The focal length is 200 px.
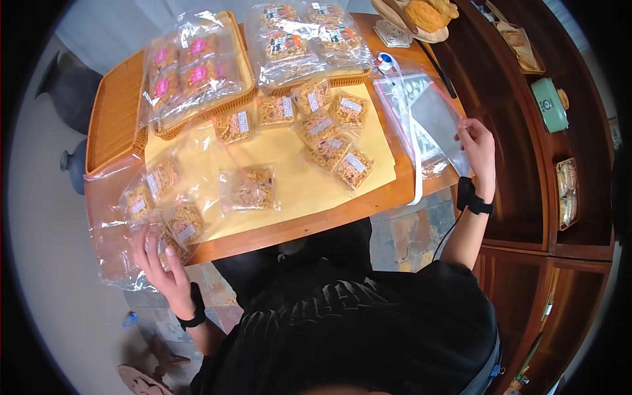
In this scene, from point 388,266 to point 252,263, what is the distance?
906 millimetres

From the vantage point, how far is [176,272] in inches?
9.60

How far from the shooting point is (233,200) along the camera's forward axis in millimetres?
354

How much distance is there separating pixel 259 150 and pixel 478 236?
487 mm

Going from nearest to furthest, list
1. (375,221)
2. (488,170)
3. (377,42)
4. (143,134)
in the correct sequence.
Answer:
(488,170), (143,134), (377,42), (375,221)

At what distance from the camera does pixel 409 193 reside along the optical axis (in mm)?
423

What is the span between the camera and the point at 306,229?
389mm

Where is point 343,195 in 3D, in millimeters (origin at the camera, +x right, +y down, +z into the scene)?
(51, 0, 400)

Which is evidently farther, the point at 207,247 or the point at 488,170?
the point at 207,247

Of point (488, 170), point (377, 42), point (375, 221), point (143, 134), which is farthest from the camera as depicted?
point (375, 221)

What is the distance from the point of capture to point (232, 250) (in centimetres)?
36.6

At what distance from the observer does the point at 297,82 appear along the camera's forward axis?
328 mm

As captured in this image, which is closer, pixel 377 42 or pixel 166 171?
pixel 166 171

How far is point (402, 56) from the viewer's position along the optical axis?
44.8cm

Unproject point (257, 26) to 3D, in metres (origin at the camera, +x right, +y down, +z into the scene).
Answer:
(-0.121, -0.340, 0.288)

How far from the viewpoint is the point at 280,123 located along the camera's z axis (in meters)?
0.370

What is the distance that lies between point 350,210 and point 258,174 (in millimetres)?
193

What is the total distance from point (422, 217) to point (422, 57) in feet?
3.323

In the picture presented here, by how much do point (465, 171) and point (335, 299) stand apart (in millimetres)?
463

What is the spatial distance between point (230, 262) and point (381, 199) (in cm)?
43.7

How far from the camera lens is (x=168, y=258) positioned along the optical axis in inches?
9.31

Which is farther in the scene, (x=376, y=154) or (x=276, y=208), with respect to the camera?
(x=376, y=154)

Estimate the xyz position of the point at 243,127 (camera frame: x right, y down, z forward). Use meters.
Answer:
(-0.140, -0.127, 0.349)
